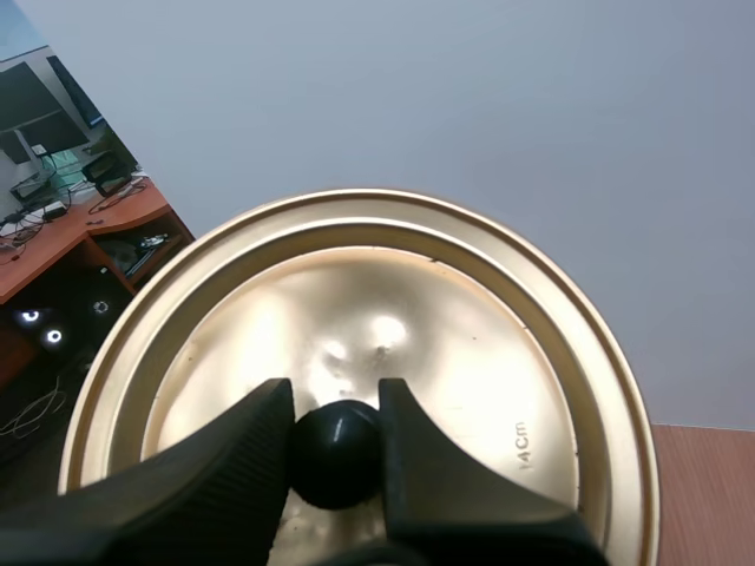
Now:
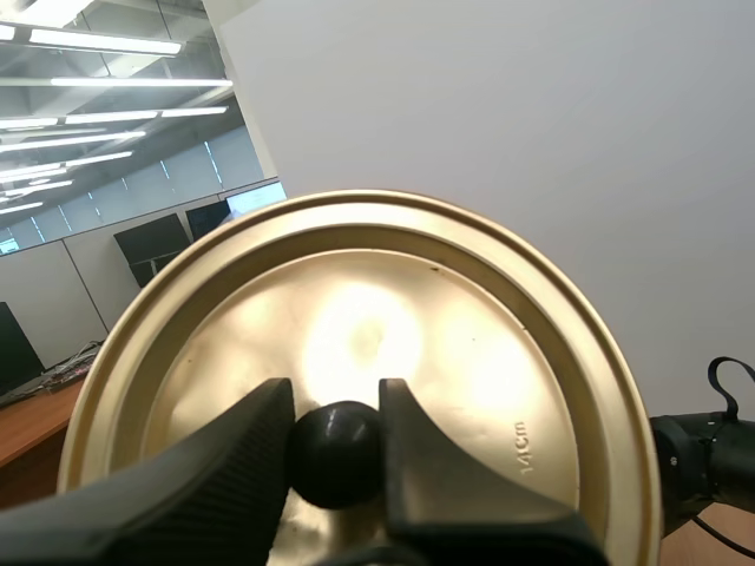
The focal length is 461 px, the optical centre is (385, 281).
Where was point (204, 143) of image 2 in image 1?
out of view
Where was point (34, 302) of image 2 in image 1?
out of view
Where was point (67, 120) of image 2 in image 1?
out of view
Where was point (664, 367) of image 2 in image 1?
[681, 296]
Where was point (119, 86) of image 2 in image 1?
out of view
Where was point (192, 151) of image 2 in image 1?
out of view
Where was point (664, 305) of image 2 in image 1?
[702, 210]
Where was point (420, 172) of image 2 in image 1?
out of view
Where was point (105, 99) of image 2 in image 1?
out of view
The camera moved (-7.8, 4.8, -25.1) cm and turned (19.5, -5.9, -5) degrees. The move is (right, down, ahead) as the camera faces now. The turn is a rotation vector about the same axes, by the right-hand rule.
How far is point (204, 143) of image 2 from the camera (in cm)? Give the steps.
In image 1: out of view, so can't triangulate
Estimated depth: about 446.0 cm
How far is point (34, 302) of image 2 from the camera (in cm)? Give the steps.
In image 1: out of view, so can't triangulate
Estimated depth: about 216.4 cm
